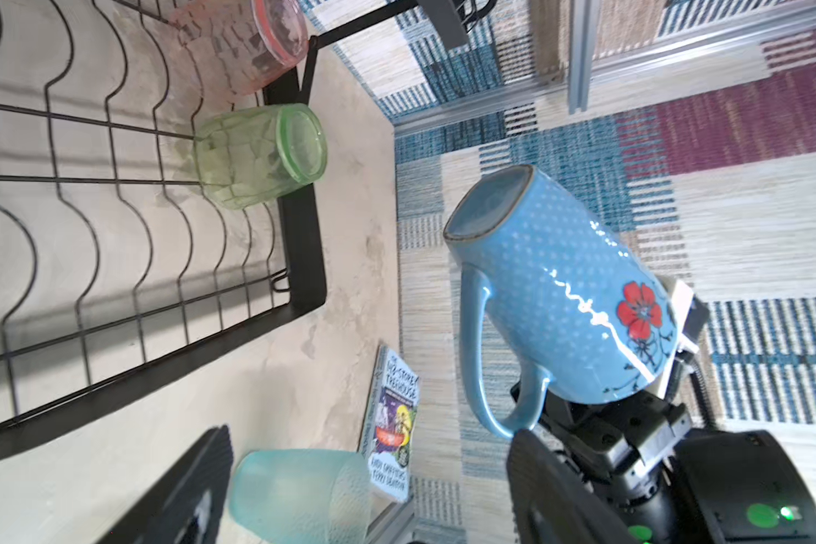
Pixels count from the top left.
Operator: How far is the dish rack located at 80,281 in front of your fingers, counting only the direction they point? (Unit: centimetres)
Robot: 14.5 cm
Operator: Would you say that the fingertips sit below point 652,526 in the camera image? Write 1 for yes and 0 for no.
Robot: 0
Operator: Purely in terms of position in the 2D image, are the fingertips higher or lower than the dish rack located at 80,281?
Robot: lower
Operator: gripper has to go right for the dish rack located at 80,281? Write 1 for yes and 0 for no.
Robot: 0
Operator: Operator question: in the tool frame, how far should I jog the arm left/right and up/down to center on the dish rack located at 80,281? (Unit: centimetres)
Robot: left 19.4 cm / down 4.6 cm
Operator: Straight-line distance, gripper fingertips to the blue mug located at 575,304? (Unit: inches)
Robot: 4.6 in
